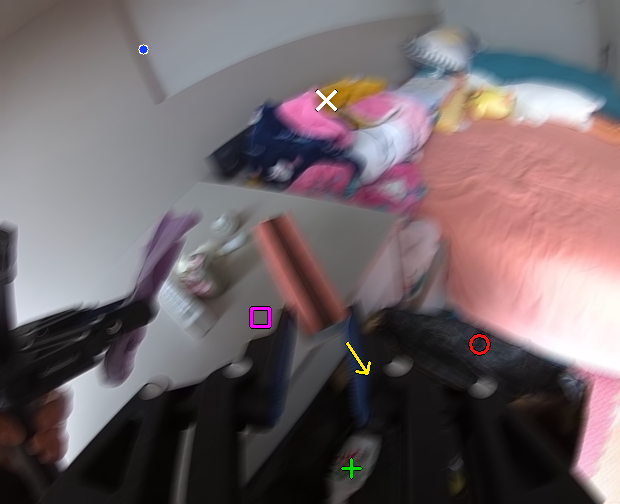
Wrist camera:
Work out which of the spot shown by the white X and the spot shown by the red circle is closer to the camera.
the spot shown by the red circle
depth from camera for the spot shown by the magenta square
around 30.2 centimetres
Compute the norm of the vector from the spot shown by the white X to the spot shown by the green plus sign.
around 81.4 centimetres
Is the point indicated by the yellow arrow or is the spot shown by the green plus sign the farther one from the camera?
the spot shown by the green plus sign
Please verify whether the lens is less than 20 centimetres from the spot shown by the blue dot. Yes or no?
no
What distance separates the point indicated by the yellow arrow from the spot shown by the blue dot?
around 68.4 centimetres
